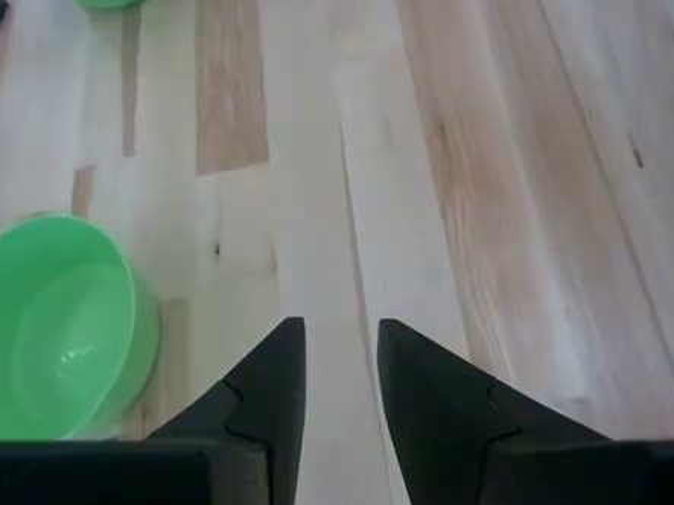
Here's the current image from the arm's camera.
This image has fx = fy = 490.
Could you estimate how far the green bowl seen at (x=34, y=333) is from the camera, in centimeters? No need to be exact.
about 27 cm
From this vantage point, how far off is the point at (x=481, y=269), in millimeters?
about 244 mm
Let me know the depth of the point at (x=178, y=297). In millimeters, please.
about 270 mm
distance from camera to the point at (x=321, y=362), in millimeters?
about 243 mm
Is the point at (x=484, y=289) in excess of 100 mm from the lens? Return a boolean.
true
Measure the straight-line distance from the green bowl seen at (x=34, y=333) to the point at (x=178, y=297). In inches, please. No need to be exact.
about 4 in
